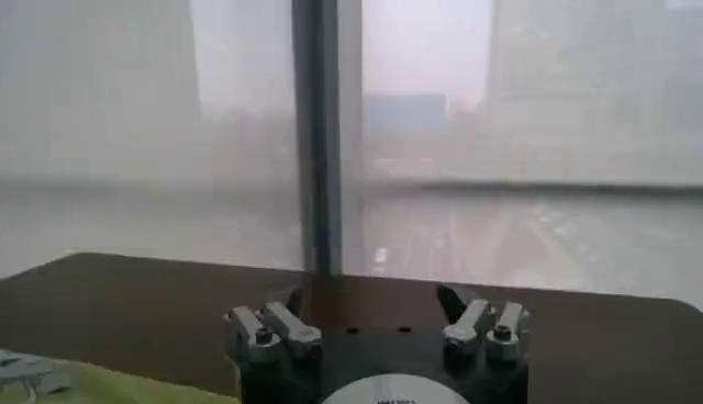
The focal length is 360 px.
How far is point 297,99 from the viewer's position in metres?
0.803

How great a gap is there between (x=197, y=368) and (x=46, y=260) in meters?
0.838

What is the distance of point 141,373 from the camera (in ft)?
1.416

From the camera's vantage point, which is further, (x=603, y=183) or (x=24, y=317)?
(x=603, y=183)

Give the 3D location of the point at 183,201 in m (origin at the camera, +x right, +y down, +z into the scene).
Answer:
(-0.427, -0.014, 0.894)

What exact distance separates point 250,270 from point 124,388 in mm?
336

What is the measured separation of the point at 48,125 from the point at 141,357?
0.762 metres

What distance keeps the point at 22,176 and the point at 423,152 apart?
1029 millimetres

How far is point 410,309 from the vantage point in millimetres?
581

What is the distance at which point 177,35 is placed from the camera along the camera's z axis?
31.51 inches

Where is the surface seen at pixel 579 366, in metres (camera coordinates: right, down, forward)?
(0.289, 0.203, 0.453)

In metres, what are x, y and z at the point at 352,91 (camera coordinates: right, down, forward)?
(-0.005, -0.251, 0.780)

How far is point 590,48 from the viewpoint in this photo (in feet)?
2.233

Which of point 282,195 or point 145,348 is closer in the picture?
point 145,348

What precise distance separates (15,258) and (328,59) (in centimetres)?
101.7

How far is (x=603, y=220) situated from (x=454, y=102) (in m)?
0.399

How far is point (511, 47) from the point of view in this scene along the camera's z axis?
706 mm

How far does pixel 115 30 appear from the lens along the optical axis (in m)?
0.813

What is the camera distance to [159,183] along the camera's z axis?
89.1 centimetres

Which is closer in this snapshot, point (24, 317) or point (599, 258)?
point (24, 317)

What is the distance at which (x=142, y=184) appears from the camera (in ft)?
2.942
